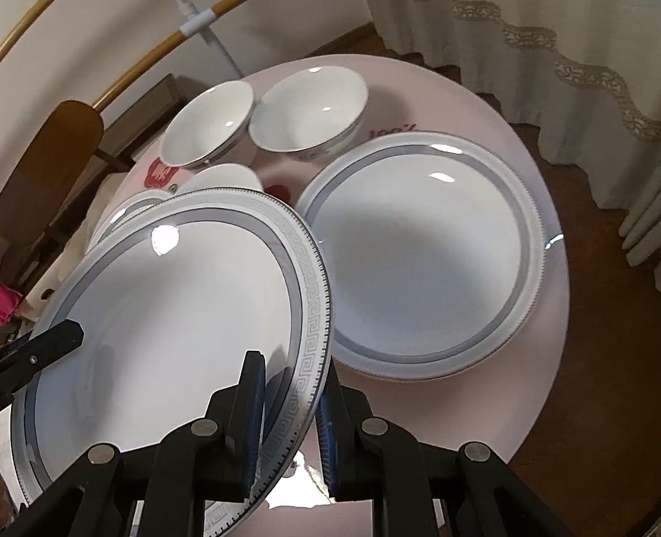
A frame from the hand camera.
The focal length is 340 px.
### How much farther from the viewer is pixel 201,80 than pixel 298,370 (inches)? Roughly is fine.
Approximately 48 inches.

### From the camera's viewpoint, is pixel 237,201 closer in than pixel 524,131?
Yes.

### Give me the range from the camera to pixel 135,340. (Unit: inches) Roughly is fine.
Approximately 6 inches.

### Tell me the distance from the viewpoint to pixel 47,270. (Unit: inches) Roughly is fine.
Approximately 48 inches.

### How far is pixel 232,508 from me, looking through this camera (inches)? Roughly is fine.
Approximately 3 inches.

